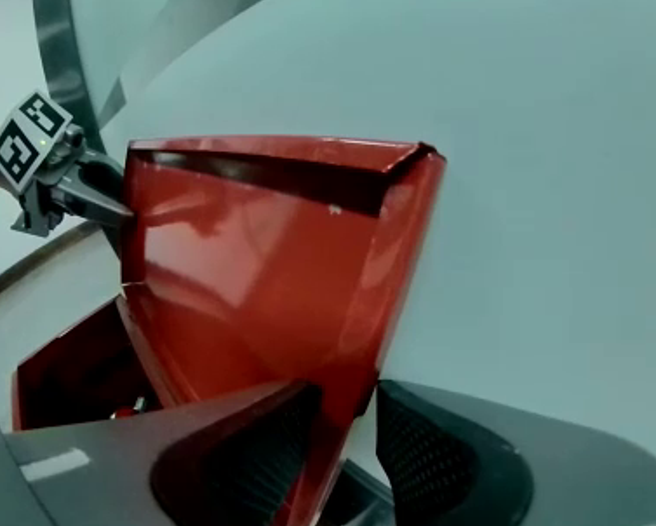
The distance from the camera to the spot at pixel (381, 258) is 8 centimetres.
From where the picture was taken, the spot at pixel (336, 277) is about 11 centimetres away.
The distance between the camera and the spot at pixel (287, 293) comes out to 12 centimetres.
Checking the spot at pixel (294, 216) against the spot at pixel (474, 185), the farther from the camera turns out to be the spot at pixel (294, 216).
